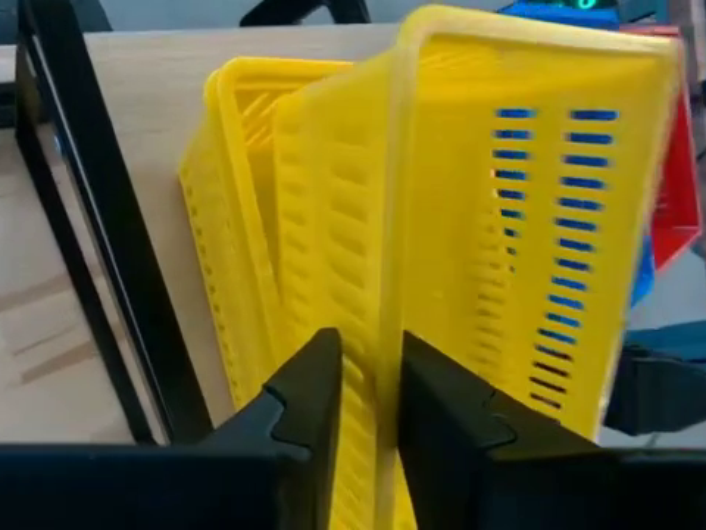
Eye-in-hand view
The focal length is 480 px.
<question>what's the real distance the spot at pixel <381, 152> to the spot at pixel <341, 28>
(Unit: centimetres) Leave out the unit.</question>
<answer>17.3</answer>
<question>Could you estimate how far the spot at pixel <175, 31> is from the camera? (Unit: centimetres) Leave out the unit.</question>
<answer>17.6</answer>
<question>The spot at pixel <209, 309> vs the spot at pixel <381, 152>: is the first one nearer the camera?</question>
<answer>No.</answer>
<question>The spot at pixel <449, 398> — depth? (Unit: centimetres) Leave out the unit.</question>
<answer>7.2</answer>
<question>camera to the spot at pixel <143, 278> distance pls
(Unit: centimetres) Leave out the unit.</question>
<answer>13.5</answer>
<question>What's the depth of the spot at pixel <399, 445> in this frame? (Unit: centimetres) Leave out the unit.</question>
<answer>9.3</answer>
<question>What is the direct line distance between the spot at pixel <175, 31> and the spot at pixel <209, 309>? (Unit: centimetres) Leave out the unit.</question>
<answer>10.6</answer>
